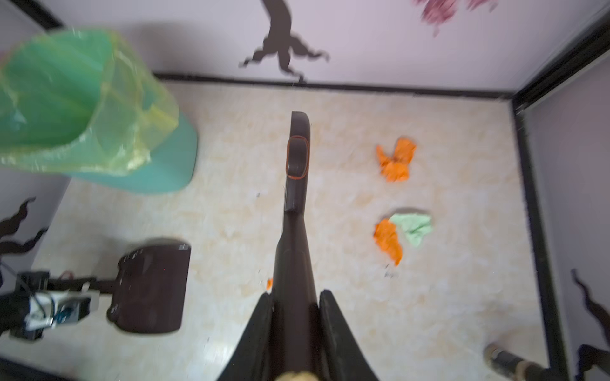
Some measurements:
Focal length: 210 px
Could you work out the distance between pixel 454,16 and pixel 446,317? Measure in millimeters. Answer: approximately 548 millimeters
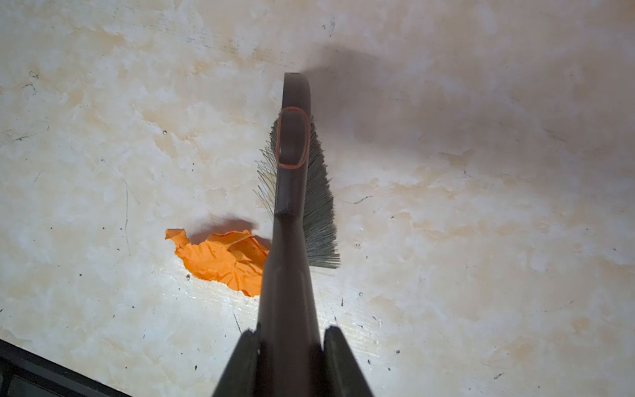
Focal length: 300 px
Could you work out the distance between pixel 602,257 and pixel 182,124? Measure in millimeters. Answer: approximately 363 millimeters
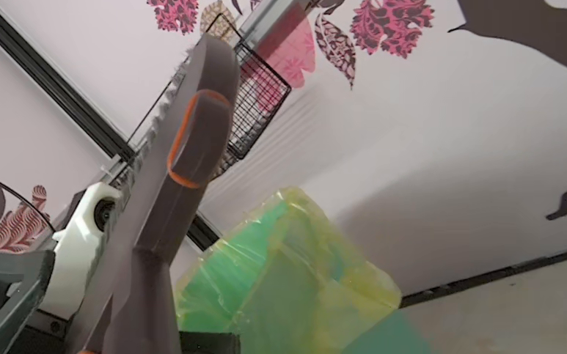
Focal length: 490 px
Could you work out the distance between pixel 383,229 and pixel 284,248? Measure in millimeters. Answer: approximately 357 millimeters
